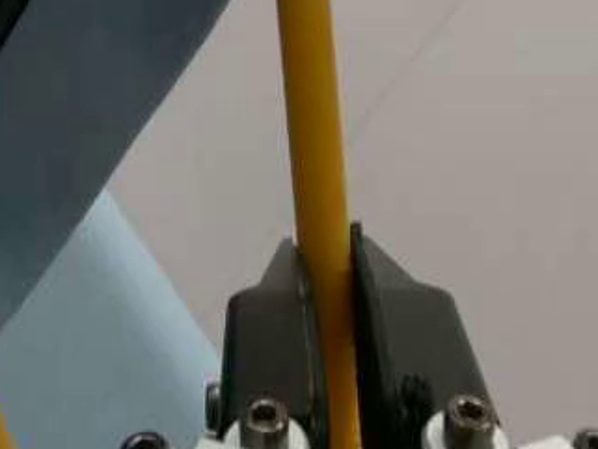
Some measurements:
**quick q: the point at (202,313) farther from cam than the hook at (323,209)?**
Yes

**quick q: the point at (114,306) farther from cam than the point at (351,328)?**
Yes

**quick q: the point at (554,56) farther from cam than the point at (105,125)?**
Yes

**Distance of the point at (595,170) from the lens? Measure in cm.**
65.4 cm

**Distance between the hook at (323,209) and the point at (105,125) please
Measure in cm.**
6.6 cm

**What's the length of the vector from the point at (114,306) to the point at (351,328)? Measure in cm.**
52.2 cm

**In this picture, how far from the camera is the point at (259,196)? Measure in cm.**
66.8 cm

